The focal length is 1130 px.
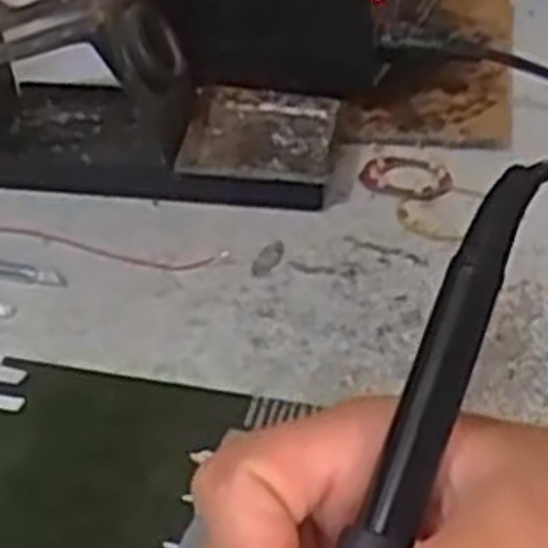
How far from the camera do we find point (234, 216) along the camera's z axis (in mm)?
491

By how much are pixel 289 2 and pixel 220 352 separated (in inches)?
7.77

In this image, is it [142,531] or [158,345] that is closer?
[142,531]

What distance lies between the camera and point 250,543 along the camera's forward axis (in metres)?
0.23

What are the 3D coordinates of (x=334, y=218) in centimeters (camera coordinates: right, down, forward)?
(2.6, -2.4, 49.3)

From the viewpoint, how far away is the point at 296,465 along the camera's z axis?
0.24 meters

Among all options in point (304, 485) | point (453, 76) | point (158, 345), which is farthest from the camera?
point (453, 76)

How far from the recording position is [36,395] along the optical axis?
401 millimetres

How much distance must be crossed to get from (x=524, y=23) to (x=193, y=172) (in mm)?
247

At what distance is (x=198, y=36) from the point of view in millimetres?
560

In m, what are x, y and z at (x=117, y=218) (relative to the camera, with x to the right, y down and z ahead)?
(-0.068, -0.024, 0.492)

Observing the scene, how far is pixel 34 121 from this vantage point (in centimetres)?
54.9

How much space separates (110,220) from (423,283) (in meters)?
0.14

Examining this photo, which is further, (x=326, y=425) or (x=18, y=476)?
(x=18, y=476)

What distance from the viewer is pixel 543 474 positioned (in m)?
0.25

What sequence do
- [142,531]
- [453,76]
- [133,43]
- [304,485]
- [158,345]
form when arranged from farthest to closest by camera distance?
[453,76] > [133,43] > [158,345] > [142,531] > [304,485]

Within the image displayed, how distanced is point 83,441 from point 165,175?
0.484 feet

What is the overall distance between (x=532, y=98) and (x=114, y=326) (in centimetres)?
25.5

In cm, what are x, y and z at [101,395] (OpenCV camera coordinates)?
(-6.1, 4.3, 39.9)

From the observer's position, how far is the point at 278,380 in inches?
16.17

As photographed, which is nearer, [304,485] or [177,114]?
[304,485]

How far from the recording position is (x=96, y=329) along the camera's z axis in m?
0.43

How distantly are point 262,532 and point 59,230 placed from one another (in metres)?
0.28
